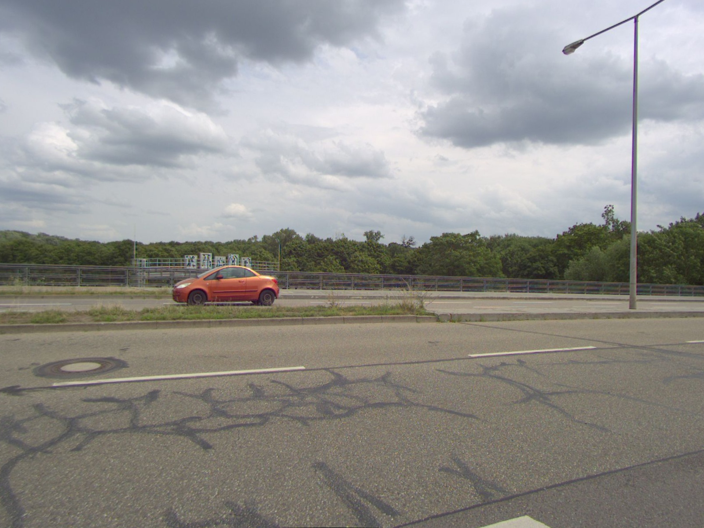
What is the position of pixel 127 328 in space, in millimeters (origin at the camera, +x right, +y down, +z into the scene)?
(-4226, 1163, 7952)

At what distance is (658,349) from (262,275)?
1185 cm

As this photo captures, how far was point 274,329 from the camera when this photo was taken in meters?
8.64

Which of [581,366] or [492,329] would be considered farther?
[492,329]

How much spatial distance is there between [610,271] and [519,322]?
154 ft

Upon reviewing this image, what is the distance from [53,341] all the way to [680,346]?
11.3 metres

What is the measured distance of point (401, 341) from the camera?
26.3ft

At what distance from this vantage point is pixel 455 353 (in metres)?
7.23

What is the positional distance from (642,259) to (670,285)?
41.7 feet

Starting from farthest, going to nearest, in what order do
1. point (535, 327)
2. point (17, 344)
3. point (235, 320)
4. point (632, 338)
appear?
point (535, 327), point (632, 338), point (235, 320), point (17, 344)

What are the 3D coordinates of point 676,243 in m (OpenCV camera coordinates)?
(33.91, -2.05, 47.02)

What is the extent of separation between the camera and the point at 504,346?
791 cm

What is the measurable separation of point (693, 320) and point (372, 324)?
34.9 ft

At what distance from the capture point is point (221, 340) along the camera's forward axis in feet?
24.2

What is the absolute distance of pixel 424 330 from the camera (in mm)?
9239

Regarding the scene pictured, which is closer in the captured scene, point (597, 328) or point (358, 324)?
point (358, 324)

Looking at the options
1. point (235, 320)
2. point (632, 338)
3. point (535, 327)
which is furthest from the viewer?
point (535, 327)

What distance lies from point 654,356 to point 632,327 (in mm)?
4094

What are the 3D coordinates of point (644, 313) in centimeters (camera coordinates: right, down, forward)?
(984, 159, 1503)

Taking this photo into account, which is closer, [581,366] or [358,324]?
[581,366]

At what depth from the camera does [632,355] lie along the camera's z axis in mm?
7722

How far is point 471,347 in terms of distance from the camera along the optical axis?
7692 millimetres

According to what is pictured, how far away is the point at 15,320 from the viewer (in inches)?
290
